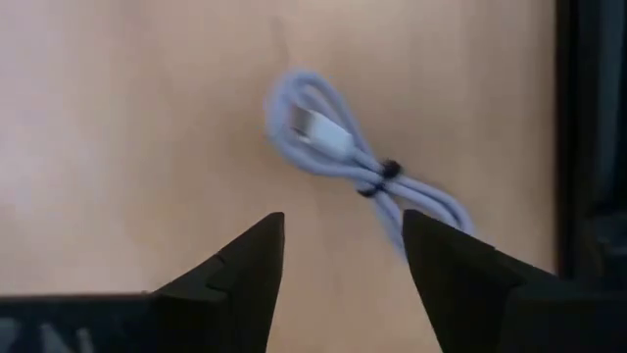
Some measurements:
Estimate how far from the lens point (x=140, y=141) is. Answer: The camera is 15.3 centimetres from point (x=140, y=141).
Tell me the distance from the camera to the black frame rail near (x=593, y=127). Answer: I'd say 13.4 centimetres.
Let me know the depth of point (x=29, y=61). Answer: 14.1 centimetres from the camera.
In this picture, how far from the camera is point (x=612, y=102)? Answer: Estimated at 12.9 centimetres.
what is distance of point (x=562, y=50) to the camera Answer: Looks like 13.2 centimetres.
